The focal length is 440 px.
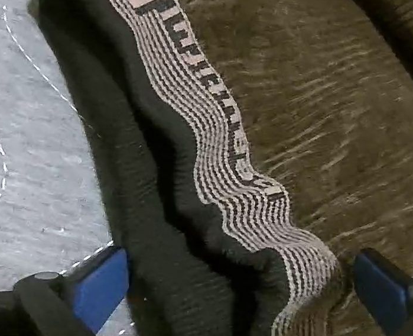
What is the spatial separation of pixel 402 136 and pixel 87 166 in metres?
0.180

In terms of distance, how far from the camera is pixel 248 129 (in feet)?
0.580

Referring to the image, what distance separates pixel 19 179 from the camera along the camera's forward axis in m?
0.148

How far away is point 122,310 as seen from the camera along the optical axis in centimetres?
15.3

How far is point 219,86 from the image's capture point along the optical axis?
0.164 metres

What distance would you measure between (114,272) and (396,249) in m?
0.147

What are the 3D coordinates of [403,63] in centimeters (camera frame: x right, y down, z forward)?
(13.8, -7.3, 28.3)

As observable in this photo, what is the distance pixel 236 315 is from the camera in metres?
0.131

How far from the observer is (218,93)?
16.2 cm

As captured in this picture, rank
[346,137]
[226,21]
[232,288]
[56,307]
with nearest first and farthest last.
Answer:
[56,307], [232,288], [226,21], [346,137]

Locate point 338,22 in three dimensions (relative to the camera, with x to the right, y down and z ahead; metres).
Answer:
(0.080, -0.090, 0.254)

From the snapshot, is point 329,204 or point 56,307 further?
point 329,204

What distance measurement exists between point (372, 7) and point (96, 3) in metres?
0.218

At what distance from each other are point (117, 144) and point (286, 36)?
4.27 inches

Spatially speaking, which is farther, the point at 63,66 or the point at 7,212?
the point at 63,66

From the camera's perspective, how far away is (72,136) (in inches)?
6.47

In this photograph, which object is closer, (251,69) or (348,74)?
(251,69)

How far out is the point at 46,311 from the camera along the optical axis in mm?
84

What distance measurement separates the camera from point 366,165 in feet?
0.707

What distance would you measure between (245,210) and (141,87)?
5.3 centimetres

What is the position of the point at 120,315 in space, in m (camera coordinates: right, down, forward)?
(-0.032, 0.053, 0.152)

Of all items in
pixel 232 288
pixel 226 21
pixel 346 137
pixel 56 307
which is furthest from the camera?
pixel 346 137

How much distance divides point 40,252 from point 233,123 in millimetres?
83
